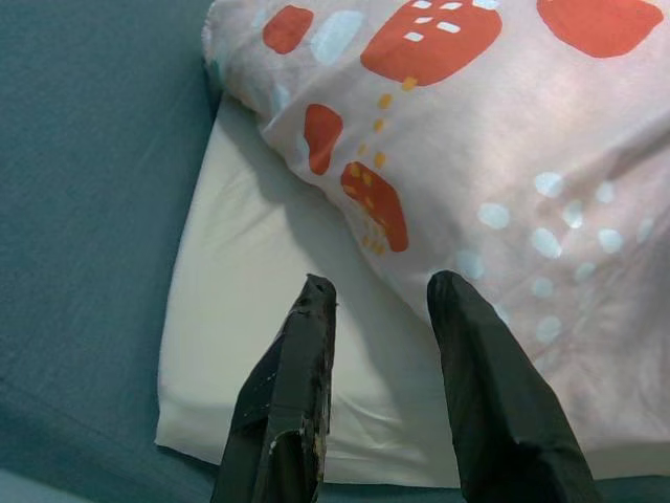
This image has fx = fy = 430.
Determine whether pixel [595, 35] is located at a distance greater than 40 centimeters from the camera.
no

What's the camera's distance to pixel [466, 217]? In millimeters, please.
Looks like 185 millimeters.

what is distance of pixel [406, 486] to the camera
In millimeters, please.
288 millimeters or so.

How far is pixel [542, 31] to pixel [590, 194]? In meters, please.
0.082 meters or so.

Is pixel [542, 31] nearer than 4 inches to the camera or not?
no

